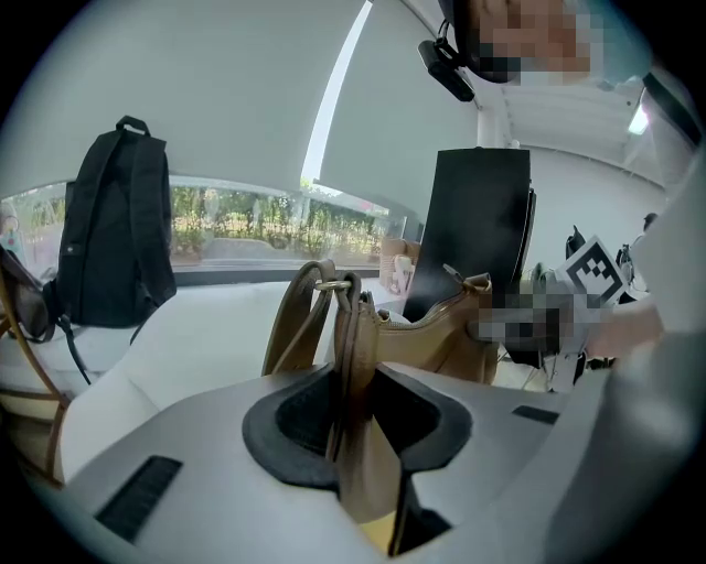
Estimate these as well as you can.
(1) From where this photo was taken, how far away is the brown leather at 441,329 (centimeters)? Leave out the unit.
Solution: 17.3
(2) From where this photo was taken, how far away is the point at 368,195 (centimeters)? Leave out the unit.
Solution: 69.6
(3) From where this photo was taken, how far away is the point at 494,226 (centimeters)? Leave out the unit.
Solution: 43.6
